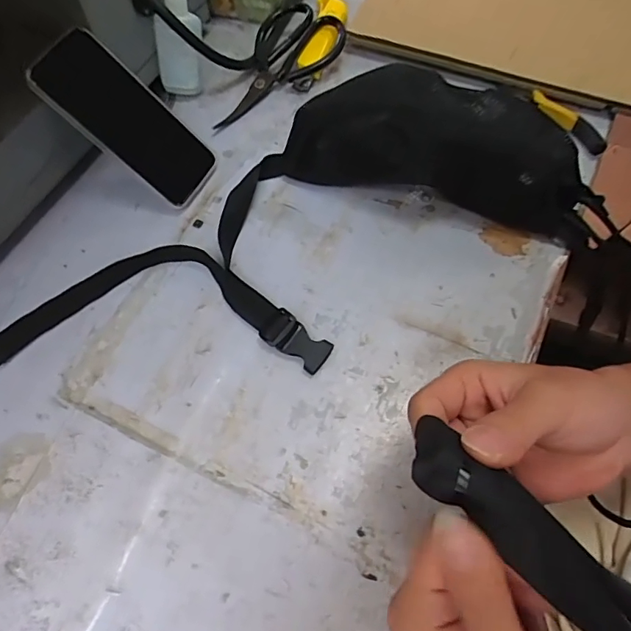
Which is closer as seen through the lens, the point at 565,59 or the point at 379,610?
the point at 379,610

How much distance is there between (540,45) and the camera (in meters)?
0.690

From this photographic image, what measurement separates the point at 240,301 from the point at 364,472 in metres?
0.175

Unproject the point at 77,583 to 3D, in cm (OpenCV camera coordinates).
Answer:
(-16.6, 18.7, 32.9)

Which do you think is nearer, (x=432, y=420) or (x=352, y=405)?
(x=432, y=420)

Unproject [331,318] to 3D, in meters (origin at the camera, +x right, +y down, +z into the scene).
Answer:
(0.014, 0.002, 0.426)

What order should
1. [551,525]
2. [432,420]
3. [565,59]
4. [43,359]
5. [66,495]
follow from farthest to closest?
1. [565,59]
2. [43,359]
3. [66,495]
4. [432,420]
5. [551,525]

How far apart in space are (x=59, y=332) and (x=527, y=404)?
1.233 ft

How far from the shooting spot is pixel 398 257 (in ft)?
1.496

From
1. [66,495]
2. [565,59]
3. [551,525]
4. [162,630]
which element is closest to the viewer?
[551,525]

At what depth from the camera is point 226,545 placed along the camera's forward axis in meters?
0.341

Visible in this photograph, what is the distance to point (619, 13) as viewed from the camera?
63.6 centimetres

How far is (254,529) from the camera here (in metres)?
0.347

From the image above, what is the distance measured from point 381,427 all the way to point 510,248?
0.214m

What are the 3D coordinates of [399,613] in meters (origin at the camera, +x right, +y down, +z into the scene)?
(0.038, 0.135, 0.217)

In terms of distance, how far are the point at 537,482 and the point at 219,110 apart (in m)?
0.487

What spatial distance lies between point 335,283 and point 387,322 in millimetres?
59

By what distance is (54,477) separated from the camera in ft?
1.191

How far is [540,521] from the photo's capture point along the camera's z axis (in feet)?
0.664

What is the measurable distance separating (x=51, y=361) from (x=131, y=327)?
0.234 feet

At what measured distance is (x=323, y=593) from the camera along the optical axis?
1.076ft

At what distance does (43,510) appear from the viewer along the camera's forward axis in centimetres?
35.2

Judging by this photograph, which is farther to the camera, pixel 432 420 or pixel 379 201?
pixel 379 201
